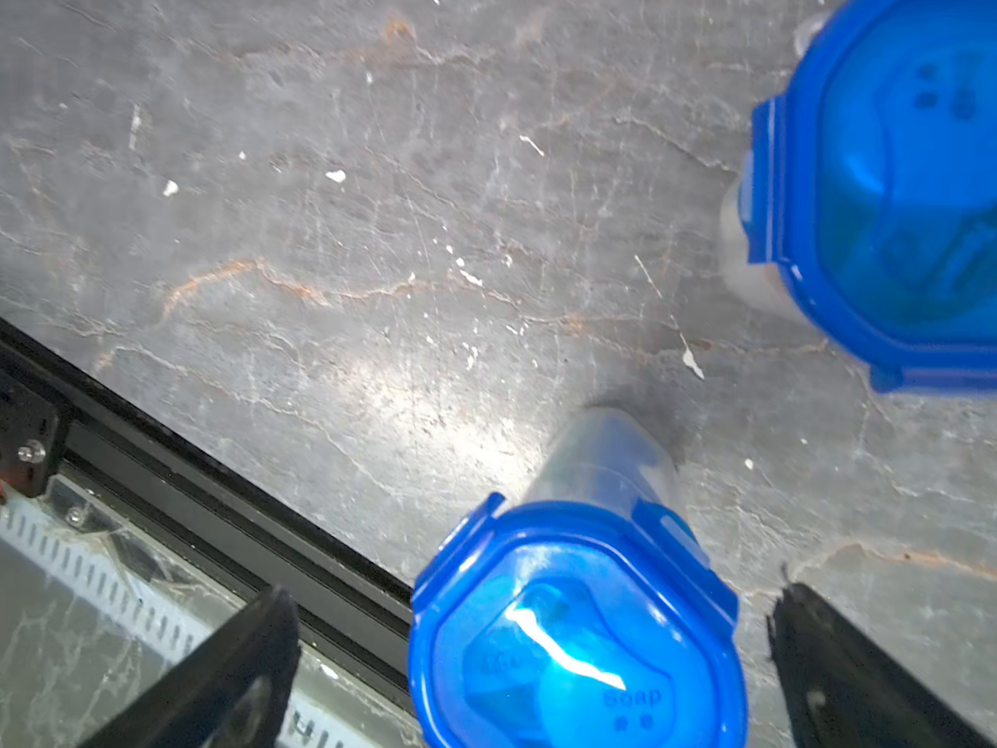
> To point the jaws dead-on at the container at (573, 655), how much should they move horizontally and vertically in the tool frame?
0.008 metres right, 0.030 metres down
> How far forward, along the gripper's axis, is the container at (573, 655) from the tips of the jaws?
0.011 metres
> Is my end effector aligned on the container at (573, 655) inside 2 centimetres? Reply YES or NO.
NO
